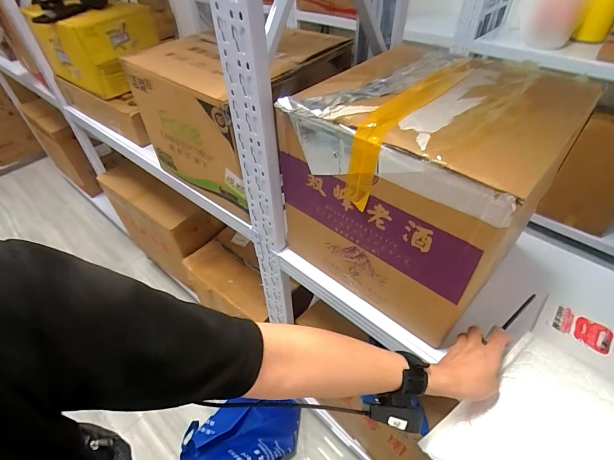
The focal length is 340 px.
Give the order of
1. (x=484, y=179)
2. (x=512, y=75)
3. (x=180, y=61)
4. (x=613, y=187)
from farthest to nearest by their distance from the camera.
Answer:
(x=613, y=187)
(x=180, y=61)
(x=512, y=75)
(x=484, y=179)

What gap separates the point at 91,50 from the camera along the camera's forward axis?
1030 mm

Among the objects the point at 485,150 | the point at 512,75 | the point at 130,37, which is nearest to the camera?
the point at 485,150

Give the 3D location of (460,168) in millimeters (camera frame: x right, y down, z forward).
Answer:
(162, -65, 362)

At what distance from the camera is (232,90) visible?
0.564 meters

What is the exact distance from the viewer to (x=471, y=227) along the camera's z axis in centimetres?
38.7

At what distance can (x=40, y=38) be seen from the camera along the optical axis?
117.2 centimetres

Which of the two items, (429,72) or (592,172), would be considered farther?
(592,172)

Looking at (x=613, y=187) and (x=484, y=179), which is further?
(x=613, y=187)

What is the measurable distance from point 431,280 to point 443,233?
89mm

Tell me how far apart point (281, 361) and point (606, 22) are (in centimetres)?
209.5

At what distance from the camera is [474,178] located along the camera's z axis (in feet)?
1.158

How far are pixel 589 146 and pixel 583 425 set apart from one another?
170.3 cm

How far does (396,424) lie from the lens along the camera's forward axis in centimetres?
42.1

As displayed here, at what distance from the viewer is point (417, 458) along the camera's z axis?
0.834 meters

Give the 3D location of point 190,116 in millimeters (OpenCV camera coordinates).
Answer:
(-248, -241, 715)

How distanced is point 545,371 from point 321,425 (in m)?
1.016

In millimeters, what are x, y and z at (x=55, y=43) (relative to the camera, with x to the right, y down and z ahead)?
(-844, -627, 1119)

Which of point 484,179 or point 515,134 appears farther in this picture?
point 515,134

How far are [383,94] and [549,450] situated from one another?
0.529 m

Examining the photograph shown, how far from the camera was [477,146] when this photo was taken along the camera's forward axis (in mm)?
388

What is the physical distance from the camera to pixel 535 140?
1.323 ft

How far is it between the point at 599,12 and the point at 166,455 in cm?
257.1
